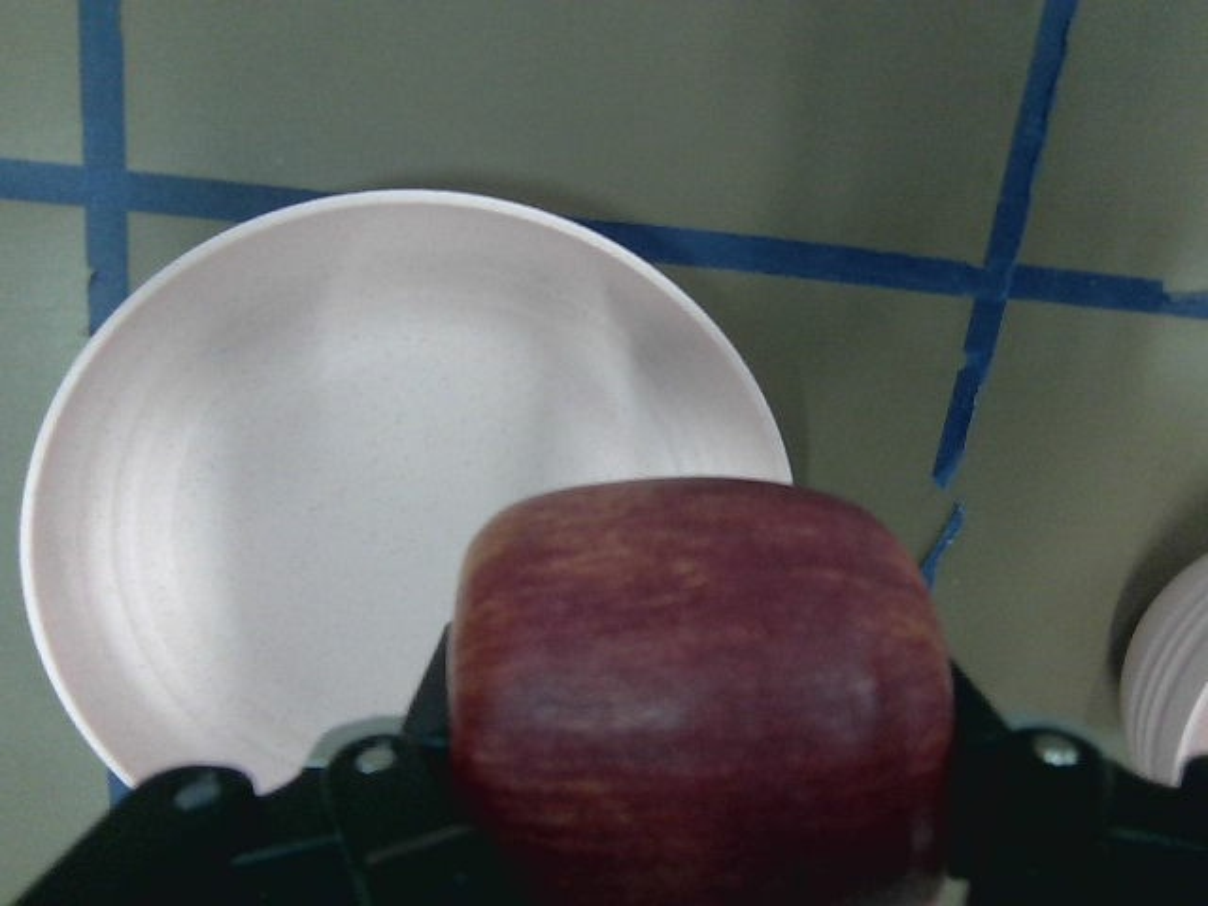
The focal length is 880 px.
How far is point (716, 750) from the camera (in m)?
0.109
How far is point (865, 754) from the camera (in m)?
0.110
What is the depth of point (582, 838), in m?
0.106
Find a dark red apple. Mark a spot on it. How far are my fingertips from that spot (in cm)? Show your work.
Where the fingertips would meet: pixel (682, 664), depth ≈ 15.9 cm
Dark red apple: pixel (703, 680), depth ≈ 11.2 cm
Forward = object depth - fingertip depth = 11.2 - 15.9 = -4.7 cm
Right of the fingertips ≈ -0.1 cm
Down from the fingertips ≈ -0.9 cm
Total distance = sqrt(forward^2 + right^2 + down^2) = sqrt((-4.7)^2 + (-0.1)^2 + (-0.9)^2) = 4.8 cm
